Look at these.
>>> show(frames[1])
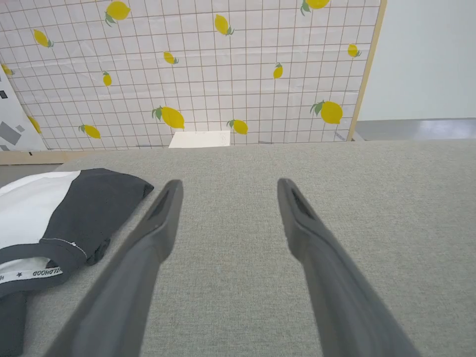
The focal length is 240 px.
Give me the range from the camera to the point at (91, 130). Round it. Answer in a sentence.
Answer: Looking through the camera, the point at (91, 130) is about 93 centimetres away.
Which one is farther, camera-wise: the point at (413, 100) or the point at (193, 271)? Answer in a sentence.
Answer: Ranking the point at (413, 100) and the point at (193, 271) by depth, the farther comes out as the point at (413, 100).
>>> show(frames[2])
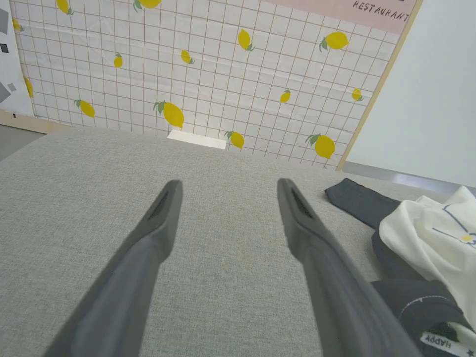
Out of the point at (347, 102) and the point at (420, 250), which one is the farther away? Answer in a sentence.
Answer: Ranking the point at (347, 102) and the point at (420, 250) by depth, the farther comes out as the point at (347, 102).
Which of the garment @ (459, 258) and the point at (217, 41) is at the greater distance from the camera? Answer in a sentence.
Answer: Of the garment @ (459, 258) and the point at (217, 41), the one sitting further away is the point at (217, 41).
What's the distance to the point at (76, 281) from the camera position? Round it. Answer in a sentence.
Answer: Along the camera's viewing axis, the point at (76, 281) is 18 centimetres out.
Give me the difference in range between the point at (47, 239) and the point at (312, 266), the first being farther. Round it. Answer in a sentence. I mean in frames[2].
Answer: Subtracting the depth of the point at (312, 266) from that of the point at (47, 239) gives 13 centimetres.
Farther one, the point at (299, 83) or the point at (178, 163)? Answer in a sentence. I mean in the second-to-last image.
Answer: Between the point at (299, 83) and the point at (178, 163), the more distant from the lens is the point at (299, 83).
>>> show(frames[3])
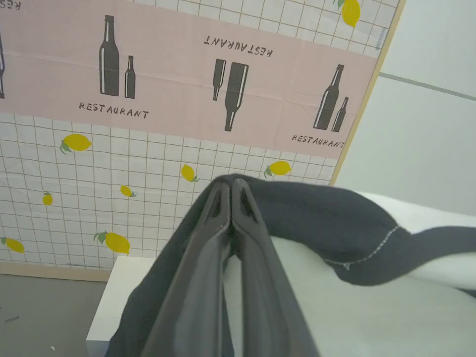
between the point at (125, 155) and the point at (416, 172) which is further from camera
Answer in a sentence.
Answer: Of the point at (125, 155) and the point at (416, 172), the one farther from the camera is the point at (416, 172).
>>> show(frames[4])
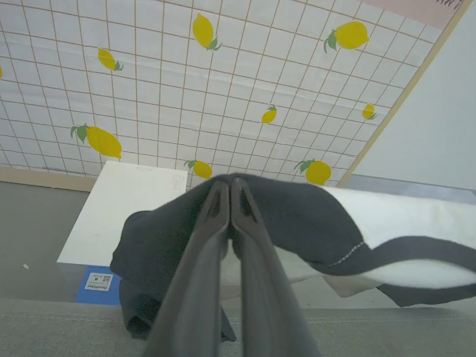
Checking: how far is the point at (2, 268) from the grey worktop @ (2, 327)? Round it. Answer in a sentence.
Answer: As the crow flies, the point at (2, 268) to the grey worktop @ (2, 327) is 45 centimetres.
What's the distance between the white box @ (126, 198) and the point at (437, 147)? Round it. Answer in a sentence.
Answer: The estimated distance from the point at (437, 147) to the white box @ (126, 198) is 113 centimetres.
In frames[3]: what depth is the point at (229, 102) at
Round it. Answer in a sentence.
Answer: The depth of the point at (229, 102) is 66 centimetres.
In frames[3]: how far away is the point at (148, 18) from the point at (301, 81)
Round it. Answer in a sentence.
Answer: The direct distance between the point at (301, 81) and the point at (148, 18) works out to 42 centimetres.
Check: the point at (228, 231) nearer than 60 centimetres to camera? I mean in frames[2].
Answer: Yes
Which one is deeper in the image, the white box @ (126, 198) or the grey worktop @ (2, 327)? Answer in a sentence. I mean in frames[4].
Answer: Out of the grey worktop @ (2, 327) and the white box @ (126, 198), the one further from the camera is the white box.
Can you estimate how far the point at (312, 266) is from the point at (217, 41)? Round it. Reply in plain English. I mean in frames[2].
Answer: Straight-line distance, the point at (217, 41) to the point at (312, 266): 83 centimetres.
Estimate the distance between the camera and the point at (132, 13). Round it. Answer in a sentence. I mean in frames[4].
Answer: From where the picture was taken, the point at (132, 13) is about 40 centimetres away.
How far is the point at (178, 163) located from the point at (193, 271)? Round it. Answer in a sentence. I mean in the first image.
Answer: A straight line from the point at (178, 163) to the point at (193, 271) would be 20 centimetres long.
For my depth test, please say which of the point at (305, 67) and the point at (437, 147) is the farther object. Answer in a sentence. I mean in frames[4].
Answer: When the point at (305, 67) and the point at (437, 147) are compared by camera distance, the farther is the point at (437, 147).
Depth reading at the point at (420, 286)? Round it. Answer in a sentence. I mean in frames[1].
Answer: The point at (420, 286) lies at roughly 22 centimetres from the camera.
